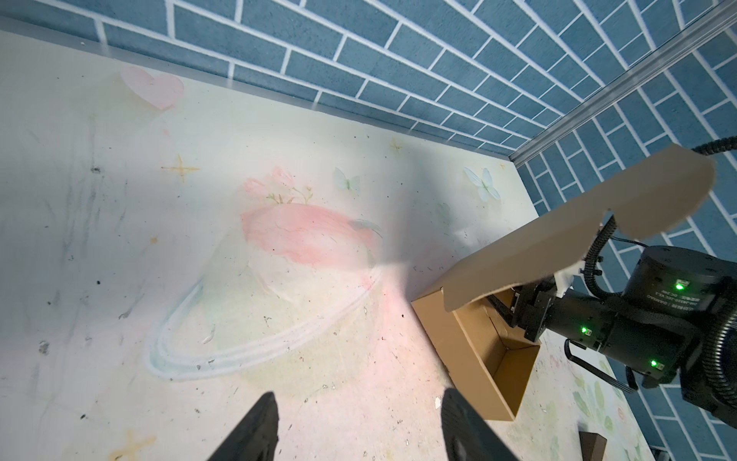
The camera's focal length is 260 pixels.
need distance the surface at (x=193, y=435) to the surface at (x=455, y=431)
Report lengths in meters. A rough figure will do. Around 0.20m, point to point.
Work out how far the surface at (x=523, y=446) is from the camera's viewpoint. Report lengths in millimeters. The camera is 355mm from the surface at (x=523, y=446).
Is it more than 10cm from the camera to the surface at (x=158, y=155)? Yes.
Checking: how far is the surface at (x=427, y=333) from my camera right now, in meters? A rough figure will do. Roughly 0.34m from the viewpoint.
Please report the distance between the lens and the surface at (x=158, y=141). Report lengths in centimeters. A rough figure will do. The camera is 25cm from the surface at (x=158, y=141).
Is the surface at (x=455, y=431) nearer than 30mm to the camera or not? No.
